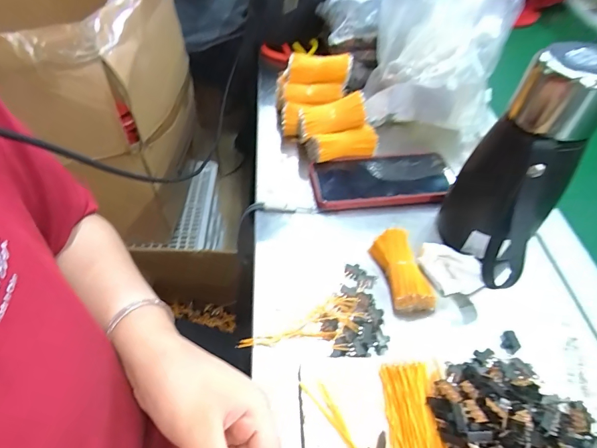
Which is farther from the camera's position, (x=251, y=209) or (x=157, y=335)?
(x=251, y=209)

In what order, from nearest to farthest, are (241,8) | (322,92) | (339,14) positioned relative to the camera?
(322,92) < (339,14) < (241,8)

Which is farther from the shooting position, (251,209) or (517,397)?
(251,209)

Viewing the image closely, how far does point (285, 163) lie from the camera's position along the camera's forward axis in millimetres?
1326

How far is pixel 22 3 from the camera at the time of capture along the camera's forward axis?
95.1cm

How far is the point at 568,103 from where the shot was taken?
11.90 inches

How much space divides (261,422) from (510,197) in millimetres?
274

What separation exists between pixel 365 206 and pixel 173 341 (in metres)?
0.270

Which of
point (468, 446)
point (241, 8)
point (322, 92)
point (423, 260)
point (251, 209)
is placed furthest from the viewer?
point (241, 8)

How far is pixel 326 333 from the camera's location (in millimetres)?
327

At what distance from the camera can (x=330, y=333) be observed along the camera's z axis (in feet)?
1.071

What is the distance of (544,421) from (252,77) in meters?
0.699

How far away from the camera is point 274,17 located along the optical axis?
70.7 centimetres

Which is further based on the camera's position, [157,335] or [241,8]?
[241,8]

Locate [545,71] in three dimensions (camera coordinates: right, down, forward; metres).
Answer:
(0.179, -0.111, 0.302)

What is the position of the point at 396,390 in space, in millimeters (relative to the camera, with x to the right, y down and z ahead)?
(72, 125, 283)

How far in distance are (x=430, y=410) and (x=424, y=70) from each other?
0.392 meters

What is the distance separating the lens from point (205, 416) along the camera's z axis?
0.219 m

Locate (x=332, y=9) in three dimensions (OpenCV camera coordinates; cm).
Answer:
(4.8, -32.8, 60.1)

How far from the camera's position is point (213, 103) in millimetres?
1778

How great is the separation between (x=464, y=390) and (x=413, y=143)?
383 millimetres

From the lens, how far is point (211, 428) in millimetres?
216

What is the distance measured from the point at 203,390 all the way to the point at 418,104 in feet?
1.459
